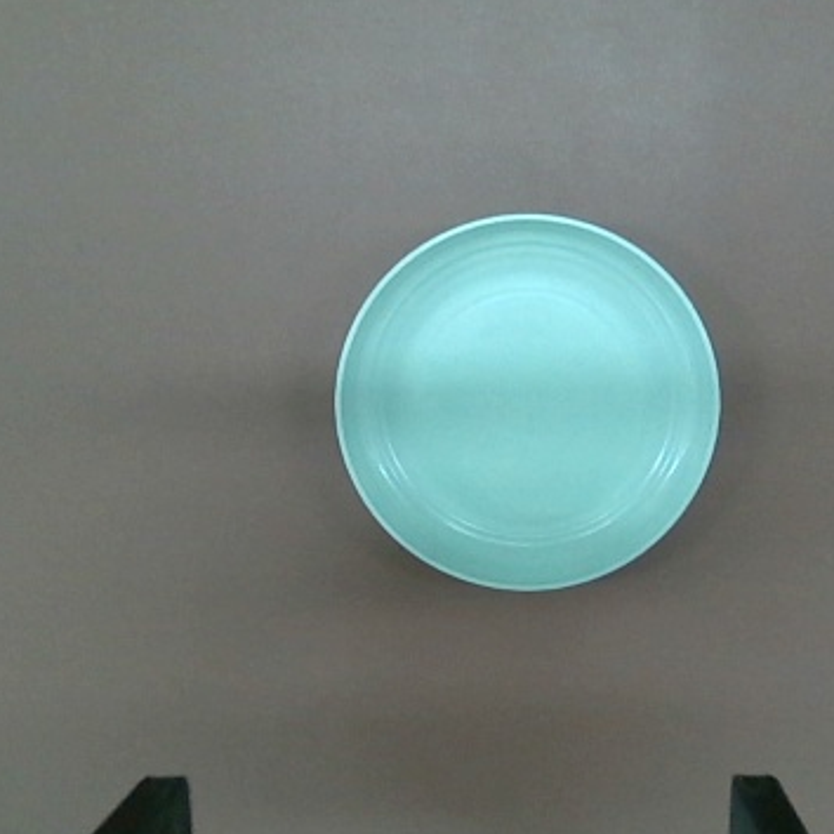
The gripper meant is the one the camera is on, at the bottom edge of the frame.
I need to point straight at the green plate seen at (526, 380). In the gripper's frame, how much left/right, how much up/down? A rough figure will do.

Move the gripper 0.01m to the right and 0.07m up.

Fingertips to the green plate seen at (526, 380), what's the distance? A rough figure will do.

My estimate: 0.34m.

